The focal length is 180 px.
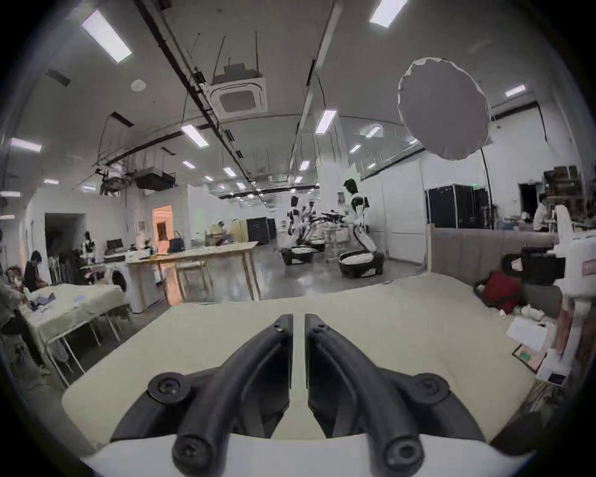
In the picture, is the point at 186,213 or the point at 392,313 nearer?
the point at 392,313

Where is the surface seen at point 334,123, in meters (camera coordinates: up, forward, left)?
(4.364, 5.626, -1.360)

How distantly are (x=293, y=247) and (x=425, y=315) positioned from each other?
3413mm

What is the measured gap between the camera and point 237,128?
5.861 meters

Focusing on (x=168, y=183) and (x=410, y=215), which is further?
(x=168, y=183)

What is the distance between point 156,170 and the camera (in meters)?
4.661

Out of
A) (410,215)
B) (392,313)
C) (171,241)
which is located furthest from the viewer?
(410,215)

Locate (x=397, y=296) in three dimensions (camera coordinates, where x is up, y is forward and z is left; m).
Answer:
(-0.340, 0.910, -0.588)

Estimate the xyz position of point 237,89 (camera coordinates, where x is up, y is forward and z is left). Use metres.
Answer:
(2.433, 2.067, 0.993)

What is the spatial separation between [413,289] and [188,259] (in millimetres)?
2088

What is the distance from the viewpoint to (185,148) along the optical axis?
6161 mm

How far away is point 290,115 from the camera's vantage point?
5.518 meters

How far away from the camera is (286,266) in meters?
3.964

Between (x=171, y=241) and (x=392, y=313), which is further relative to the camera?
(x=171, y=241)

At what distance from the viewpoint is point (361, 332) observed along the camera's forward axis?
2.151 feet

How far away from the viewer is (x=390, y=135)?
673.4 centimetres

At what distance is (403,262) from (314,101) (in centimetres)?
560.0

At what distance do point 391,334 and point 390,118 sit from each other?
26.481 feet

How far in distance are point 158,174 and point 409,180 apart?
7468 millimetres

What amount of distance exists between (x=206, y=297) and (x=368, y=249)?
2.644 m

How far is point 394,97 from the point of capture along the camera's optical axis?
4.124 metres

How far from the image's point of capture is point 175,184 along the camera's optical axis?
6073 mm

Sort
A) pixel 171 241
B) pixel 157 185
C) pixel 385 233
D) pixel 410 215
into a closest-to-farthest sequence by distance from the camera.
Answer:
pixel 171 241 → pixel 410 215 → pixel 385 233 → pixel 157 185
